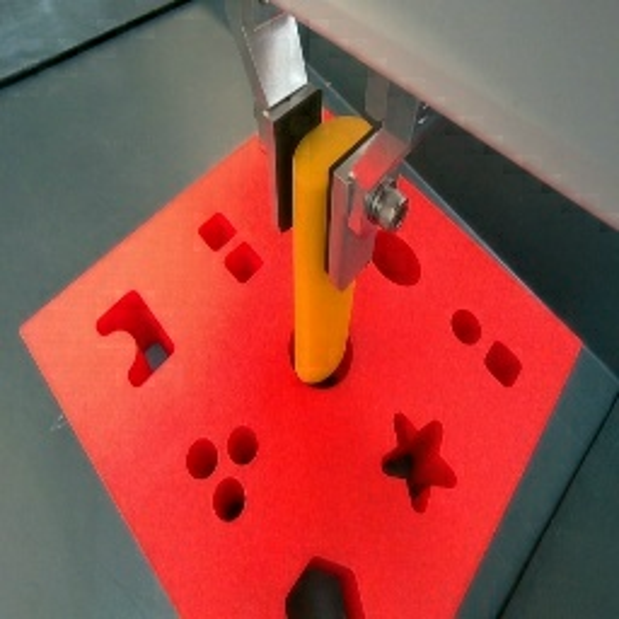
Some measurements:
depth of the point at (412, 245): 0.243 metres
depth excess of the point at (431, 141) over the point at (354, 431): 0.124 metres
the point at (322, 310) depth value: 0.163 metres
